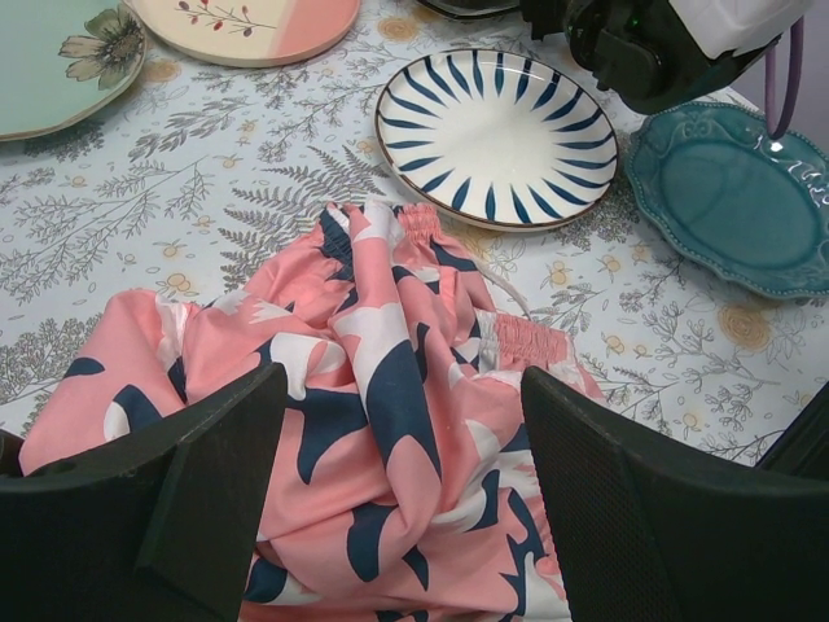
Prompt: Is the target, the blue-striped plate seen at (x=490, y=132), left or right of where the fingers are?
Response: right

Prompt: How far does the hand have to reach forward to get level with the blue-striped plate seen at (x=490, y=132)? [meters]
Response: 0.311

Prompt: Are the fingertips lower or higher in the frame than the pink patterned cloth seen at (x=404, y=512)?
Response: higher

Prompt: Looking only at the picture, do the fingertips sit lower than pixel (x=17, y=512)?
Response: no

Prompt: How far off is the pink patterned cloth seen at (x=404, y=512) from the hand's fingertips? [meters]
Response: 0.061

